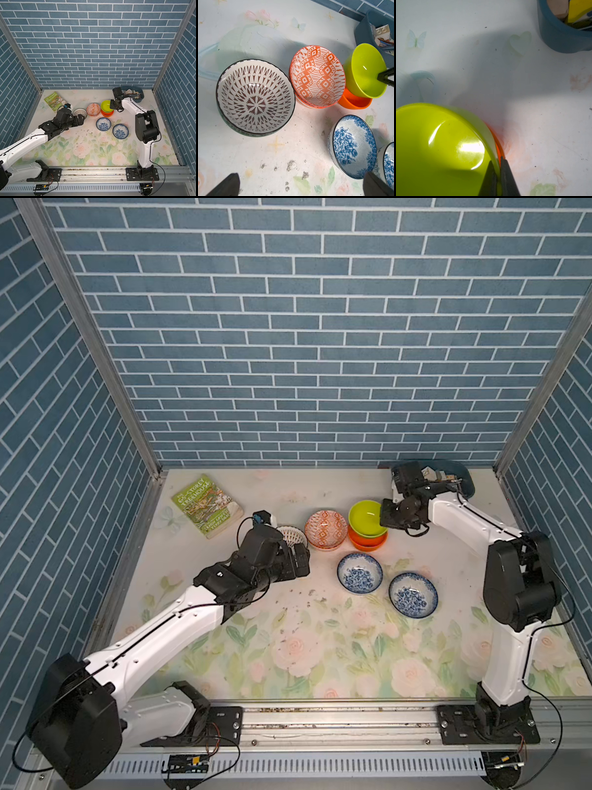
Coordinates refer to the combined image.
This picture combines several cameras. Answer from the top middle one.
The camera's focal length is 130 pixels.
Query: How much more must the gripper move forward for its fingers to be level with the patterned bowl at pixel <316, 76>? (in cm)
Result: 22.5 cm
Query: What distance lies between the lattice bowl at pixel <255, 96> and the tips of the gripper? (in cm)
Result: 17.5 cm
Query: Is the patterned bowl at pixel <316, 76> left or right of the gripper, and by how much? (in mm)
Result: right by 37 mm
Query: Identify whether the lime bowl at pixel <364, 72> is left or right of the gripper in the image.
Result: right
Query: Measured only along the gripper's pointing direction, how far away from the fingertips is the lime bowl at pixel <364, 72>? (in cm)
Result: 24.8 cm
